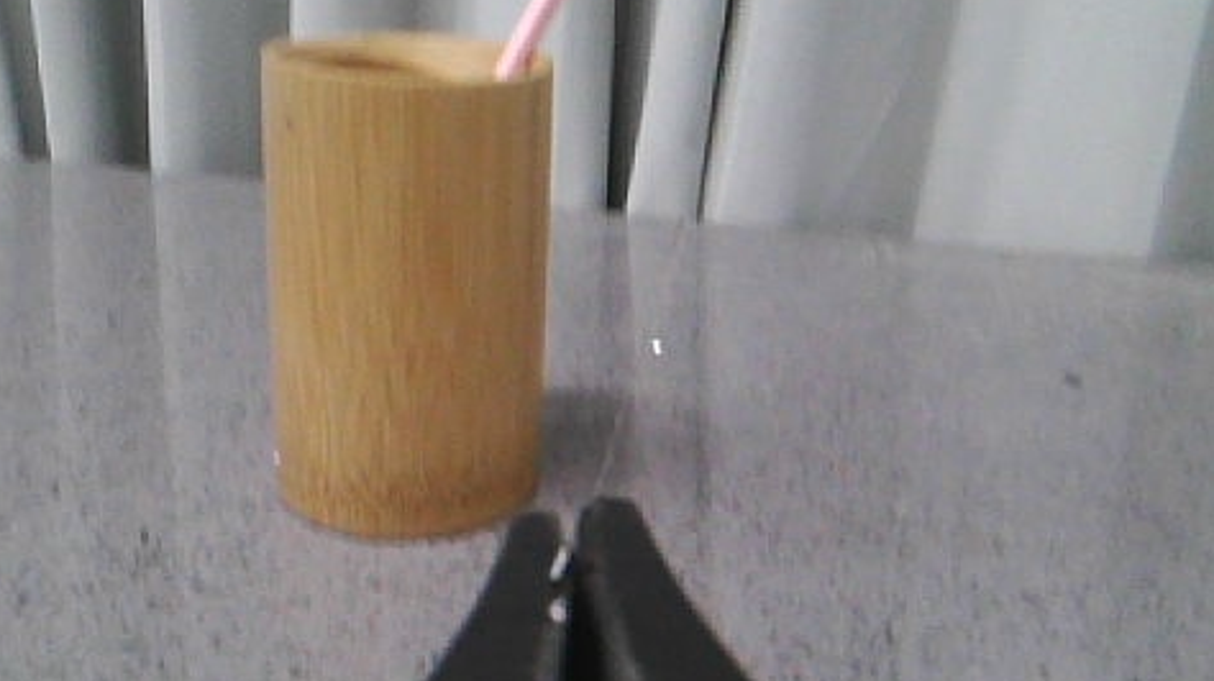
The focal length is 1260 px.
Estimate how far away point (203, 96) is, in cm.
74.5
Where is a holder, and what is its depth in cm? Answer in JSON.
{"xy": [408, 290], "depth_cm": 32.7}
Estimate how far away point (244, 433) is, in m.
0.412
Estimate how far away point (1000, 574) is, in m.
0.351
